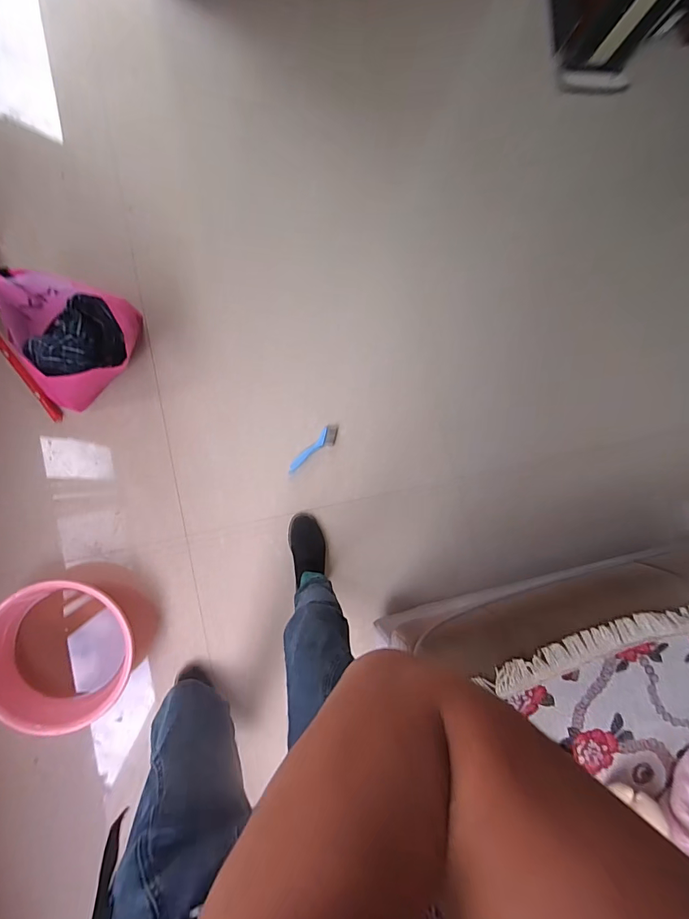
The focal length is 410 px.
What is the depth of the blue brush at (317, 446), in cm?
116.0
